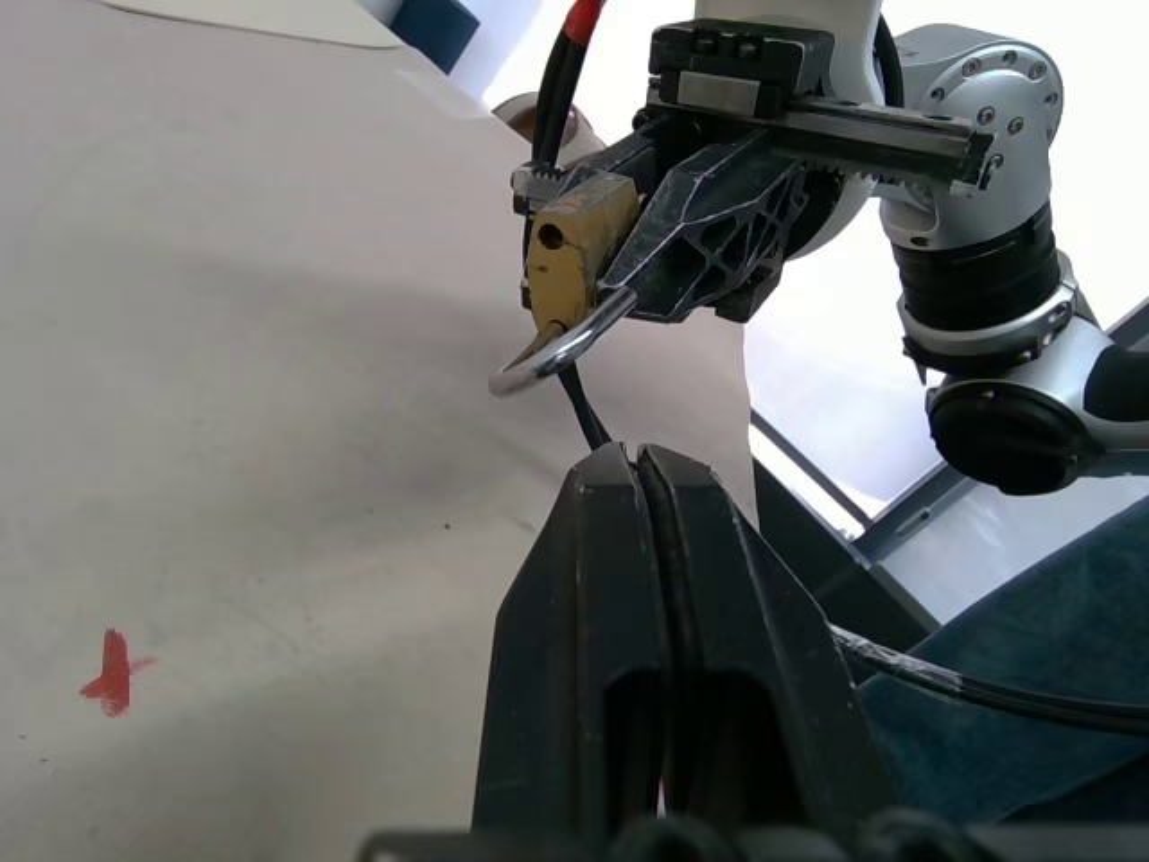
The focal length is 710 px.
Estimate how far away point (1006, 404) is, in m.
0.285
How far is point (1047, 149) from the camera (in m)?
0.229
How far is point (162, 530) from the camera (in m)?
0.155
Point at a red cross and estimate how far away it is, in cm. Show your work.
Pixel: (110, 667)
Edges: (99, 703), (128, 648)
Apparent size = √((128 - 99)² + (703 - 648)²) = 62 px
Real size ≈ 1.1 cm
Distance = focal length × real size / apparent size = 710 × 1.1 / 62 = 12.6 cm
